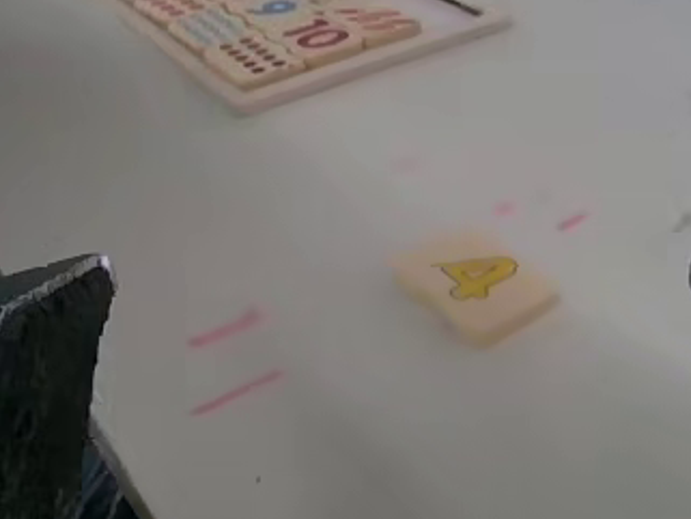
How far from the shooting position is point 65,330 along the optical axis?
0.087m

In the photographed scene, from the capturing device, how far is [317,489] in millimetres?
165

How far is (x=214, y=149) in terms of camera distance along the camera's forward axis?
0.273 m

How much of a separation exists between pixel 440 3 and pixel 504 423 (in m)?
0.235

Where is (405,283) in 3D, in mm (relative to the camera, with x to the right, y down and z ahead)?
(15, 6, 214)

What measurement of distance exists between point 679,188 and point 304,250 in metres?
0.110

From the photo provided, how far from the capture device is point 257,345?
0.198 m

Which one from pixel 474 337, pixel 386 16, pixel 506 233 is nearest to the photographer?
pixel 474 337

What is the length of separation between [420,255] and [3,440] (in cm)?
16.0

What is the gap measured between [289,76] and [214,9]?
74mm

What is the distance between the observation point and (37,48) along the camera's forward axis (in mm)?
347

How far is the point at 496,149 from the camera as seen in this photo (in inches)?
10.44

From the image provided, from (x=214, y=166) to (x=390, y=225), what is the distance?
0.065 metres

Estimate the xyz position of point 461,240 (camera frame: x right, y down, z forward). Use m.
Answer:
(0.031, -0.005, 0.227)

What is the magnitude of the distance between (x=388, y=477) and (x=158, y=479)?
1.82 inches

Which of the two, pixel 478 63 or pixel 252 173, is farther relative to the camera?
pixel 478 63

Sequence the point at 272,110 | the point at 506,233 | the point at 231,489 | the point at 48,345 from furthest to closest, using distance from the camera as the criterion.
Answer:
the point at 272,110 → the point at 506,233 → the point at 231,489 → the point at 48,345

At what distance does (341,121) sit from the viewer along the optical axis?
28.4 centimetres

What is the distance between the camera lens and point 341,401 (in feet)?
0.601

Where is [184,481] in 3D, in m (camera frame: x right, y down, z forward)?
(-0.032, 0.044, 0.168)

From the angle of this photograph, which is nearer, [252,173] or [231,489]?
[231,489]

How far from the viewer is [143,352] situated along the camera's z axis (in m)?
0.198

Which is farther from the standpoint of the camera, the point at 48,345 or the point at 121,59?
the point at 121,59
